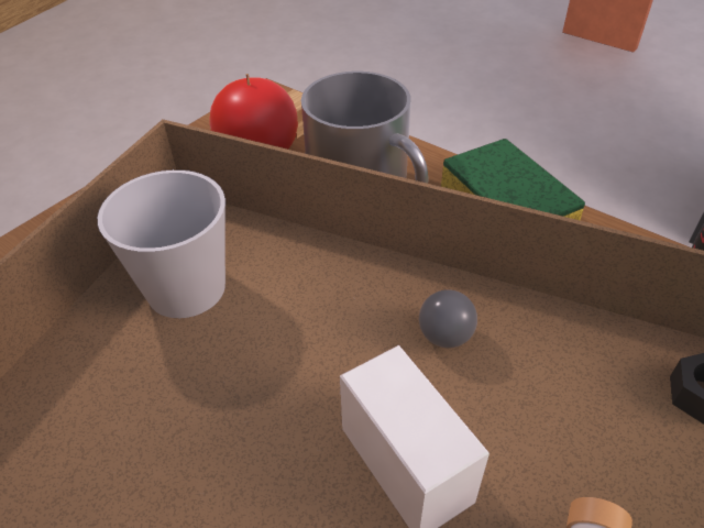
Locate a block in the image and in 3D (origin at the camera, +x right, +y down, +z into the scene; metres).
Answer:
[411,439], at (0.031, 0.090, 0.321)

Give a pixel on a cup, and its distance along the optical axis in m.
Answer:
[164,222], 0.472 m

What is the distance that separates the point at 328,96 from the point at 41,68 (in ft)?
8.193

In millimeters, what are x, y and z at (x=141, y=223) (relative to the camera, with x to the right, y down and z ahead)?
(-155, -30, 460)

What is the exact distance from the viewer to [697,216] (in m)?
1.876

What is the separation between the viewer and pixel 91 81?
8.211 feet

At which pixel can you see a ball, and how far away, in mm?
[448,318], 410 mm

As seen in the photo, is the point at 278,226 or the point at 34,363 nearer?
the point at 34,363

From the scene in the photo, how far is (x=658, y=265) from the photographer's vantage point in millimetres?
414

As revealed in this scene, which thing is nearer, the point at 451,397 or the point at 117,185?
the point at 451,397

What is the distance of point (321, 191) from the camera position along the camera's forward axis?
493 millimetres

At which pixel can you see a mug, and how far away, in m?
[361, 109], 0.555 m

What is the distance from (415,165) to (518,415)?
19.8 cm

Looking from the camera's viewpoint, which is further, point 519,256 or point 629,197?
point 629,197

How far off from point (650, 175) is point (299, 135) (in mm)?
1732

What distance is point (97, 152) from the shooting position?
2160 mm

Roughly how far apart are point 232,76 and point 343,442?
2.346 metres

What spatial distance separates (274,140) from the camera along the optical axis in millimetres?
555

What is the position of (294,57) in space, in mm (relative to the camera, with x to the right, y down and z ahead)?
(-242, -863, 2617)

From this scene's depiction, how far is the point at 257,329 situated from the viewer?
45.1cm

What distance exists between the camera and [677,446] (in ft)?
1.251
